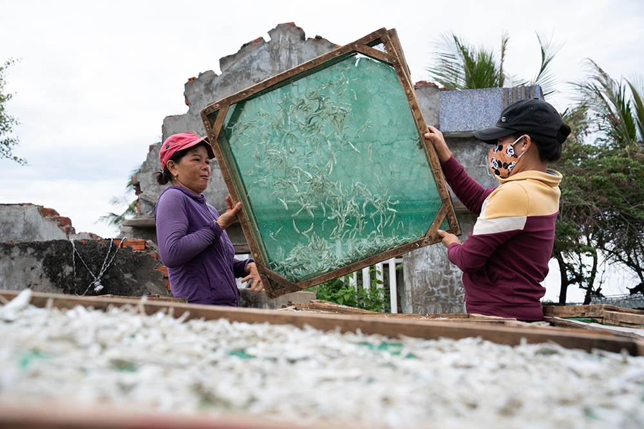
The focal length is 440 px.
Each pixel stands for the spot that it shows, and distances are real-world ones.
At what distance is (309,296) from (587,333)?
455cm

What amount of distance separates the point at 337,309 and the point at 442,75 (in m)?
8.61

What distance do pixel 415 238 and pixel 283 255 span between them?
2.18 ft

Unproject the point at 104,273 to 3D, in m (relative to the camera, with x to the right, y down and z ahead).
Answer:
(-2.22, 0.60, 4.51)

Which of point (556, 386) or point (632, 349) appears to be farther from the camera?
point (632, 349)

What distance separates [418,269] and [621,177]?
4614 millimetres

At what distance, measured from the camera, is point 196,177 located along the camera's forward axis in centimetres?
233

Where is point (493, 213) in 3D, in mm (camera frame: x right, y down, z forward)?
(699, -5, 1795)

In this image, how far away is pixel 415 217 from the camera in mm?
2150

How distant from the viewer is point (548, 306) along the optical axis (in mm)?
2027

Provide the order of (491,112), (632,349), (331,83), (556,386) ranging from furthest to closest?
(491,112), (331,83), (632,349), (556,386)

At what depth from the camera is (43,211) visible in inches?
322

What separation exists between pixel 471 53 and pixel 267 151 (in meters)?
8.78

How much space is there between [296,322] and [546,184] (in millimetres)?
1322

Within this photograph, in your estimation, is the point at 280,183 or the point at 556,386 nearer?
the point at 556,386

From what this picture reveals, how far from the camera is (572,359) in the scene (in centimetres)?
91

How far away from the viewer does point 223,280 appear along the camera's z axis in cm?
221

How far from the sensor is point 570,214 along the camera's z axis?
27.5ft

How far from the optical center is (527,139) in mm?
1959

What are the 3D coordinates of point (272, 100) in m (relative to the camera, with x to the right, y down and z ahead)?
(-0.25, -0.57, 2.19)

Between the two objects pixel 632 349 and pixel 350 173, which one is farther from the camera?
pixel 350 173

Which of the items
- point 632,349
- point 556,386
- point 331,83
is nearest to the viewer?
point 556,386

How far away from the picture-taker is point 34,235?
317 inches
